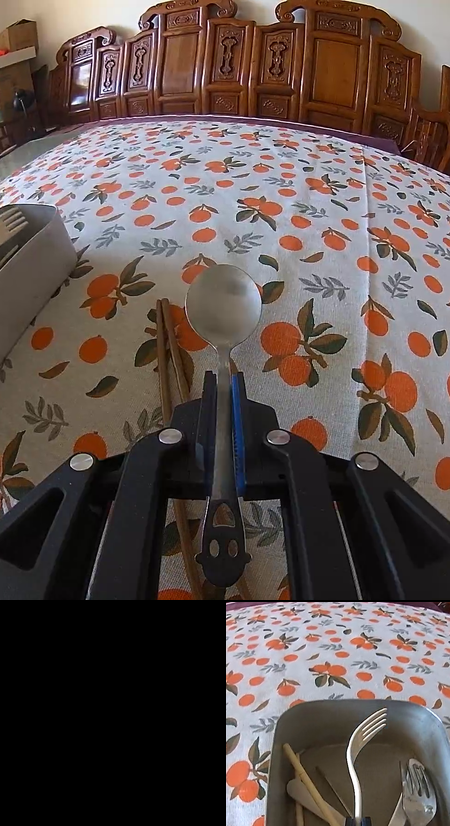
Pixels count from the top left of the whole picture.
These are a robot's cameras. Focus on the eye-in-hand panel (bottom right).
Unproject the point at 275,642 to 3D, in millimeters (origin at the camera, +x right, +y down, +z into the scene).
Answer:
(-107, -126, 369)

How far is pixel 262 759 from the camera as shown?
0.20 meters

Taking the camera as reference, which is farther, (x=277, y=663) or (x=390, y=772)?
(x=277, y=663)

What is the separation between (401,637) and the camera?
1.313ft

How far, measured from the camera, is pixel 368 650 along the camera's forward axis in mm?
348

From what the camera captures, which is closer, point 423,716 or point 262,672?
point 423,716

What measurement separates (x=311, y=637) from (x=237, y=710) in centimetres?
19.4

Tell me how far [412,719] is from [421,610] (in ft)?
1.68

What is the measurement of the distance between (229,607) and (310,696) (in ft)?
3.40

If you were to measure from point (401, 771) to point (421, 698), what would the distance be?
11.8 cm

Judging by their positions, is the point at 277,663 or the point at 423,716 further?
the point at 277,663

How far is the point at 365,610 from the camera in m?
0.50

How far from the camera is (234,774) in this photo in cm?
18.7

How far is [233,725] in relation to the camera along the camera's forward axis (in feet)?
0.76

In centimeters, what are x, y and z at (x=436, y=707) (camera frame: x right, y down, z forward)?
(11.8, -1.2, 25.8)

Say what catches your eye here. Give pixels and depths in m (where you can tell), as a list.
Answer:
- metal fork (417,797): 0.144 m
- cream plastic fork (357,798)
- open grey metal bin (446,778): 0.148 m
- pale flat spoon (299,793): 0.163 m

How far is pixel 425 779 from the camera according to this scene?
0.16 m

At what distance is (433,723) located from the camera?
0.554ft
